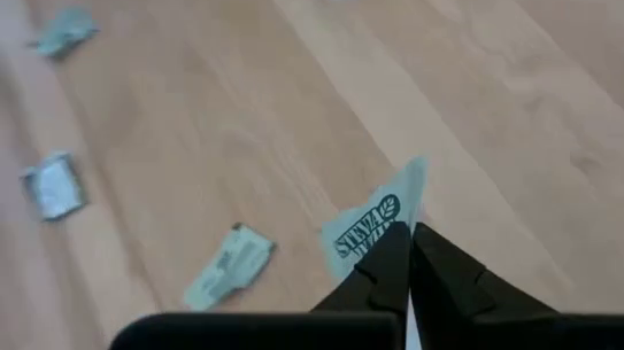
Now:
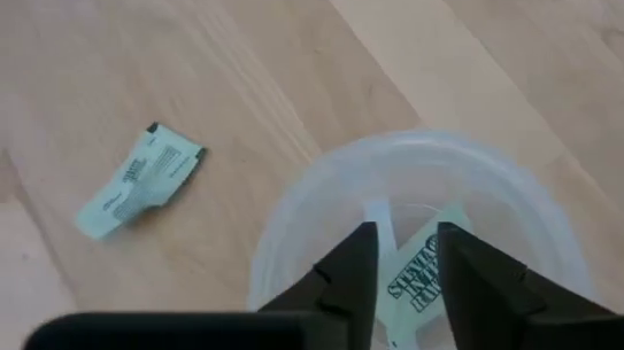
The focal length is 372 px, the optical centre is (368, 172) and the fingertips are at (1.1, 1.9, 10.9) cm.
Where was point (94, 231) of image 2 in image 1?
[196, 306]
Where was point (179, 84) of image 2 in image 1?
[257, 194]
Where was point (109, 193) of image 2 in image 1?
[207, 277]
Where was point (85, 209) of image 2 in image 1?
[189, 288]
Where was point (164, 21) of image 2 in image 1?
[246, 145]
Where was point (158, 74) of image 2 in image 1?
[241, 186]
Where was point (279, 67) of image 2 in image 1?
[329, 181]
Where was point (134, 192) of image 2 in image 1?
[224, 276]
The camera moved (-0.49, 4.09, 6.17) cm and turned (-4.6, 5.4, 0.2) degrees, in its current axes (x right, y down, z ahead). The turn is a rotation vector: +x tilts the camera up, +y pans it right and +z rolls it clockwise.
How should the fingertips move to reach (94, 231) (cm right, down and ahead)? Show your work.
Same point in image 1: (196, 306)
Lens distortion: small
With the camera's turn undone = (196, 306) rotated by (4.6, -5.4, -0.2) degrees = (157, 279)
Parallax in x = 157 - 94 = 63 px
Pixels from centre = 157 - 368 = -211 px
Depth = (focal length · move right - pixels from centre · move ahead) / parallax = (372 · (-0.49) - (-211) · 6.17) / 63 = (-182.28 - (-1301.87)) / 63 = 1119.59 / 63 = 17.8 cm
Right of the camera ≈ -13.3 cm
Down from the camera ≈ 2.9 cm
From the fingertips = (right, down, depth) - fingertips = (-13.3, 2.9, 17.8) - (1.1, 1.9, 10.9) = (-14.4, 1.0, 6.9) cm
Between the fingers? no
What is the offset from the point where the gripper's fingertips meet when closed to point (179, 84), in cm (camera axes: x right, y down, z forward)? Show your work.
Same point in image 1: (257, 194)
Lens distortion: small
With the camera's turn undone = (257, 194) rotated by (4.6, -5.4, -0.2) degrees = (218, 165)
Parallax in y = 165 - 84 = 81 px
Pixels from centre = 165 - 172 = -7 px
Depth = (focal length · move down - pixels from centre · move ahead) / parallax = (372 · 4.09 - (-7) · 6.17) / 81 = (1521.48 - (-43.19)) / 81 = 1564.67 / 81 = 19.3 cm
Right of the camera = (x - centre x) · depth / focal length = (179 - 368) · 19.3 / 372 = -9.8 cm
Down from the camera = (y - centre y) · depth / focal length = (84 - 172) · 19.3 / 372 = -4.6 cm
From the fingertips = (right, down, depth) - fingertips = (-9.8, -4.6, 19.3) - (1.1, 1.9, 10.9) = (-10.9, -6.5, 8.4) cm
Between the fingers? no
